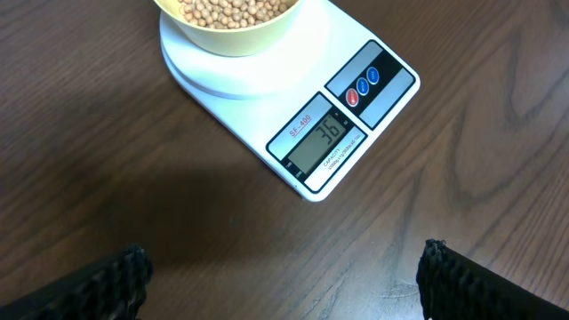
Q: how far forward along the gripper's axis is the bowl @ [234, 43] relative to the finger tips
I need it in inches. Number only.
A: 6.1
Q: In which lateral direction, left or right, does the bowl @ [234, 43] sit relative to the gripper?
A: left
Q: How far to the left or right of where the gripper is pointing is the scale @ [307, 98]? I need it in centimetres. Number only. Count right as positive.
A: 1.7
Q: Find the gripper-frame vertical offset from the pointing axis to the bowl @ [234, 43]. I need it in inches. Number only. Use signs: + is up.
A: 2.2
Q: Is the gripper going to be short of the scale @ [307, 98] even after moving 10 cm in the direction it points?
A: Yes.
